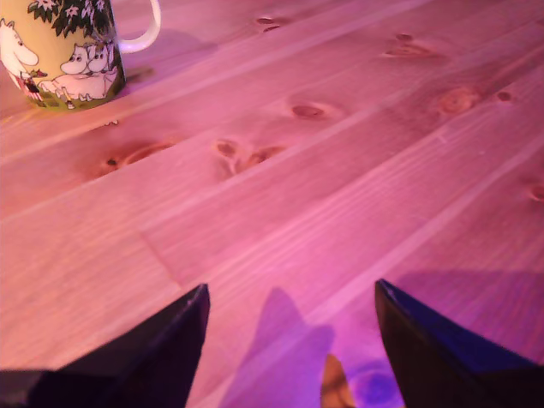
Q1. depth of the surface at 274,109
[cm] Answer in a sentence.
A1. The camera is separated from the surface at 274,109 by 27.6 centimeters.

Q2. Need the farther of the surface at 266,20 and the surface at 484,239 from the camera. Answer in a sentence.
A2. For the surface at 266,20 versus the surface at 484,239, the deeper object is the surface at 266,20.

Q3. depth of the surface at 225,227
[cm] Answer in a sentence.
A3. Judging by eye, the surface at 225,227 is 20.3 centimeters from the camera.

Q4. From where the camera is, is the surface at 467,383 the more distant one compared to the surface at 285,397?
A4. No

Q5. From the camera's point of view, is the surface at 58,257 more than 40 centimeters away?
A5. No

